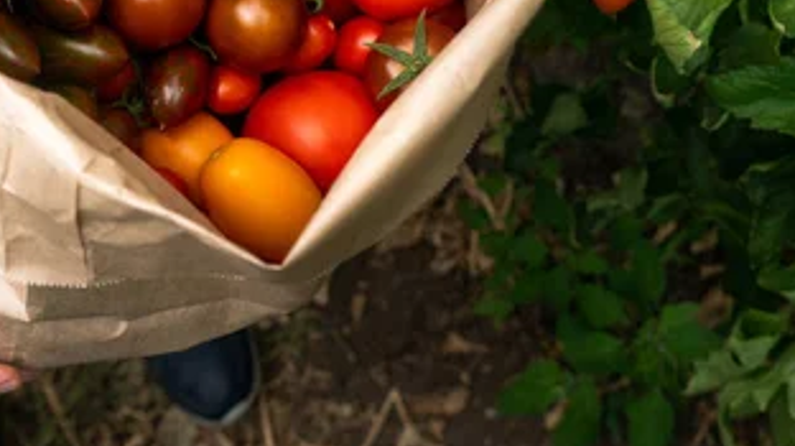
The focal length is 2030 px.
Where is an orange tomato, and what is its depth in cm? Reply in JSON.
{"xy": [258, 197], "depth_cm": 90.2}
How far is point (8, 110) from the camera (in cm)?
80.0
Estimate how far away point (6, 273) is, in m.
0.845
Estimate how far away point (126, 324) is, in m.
0.879
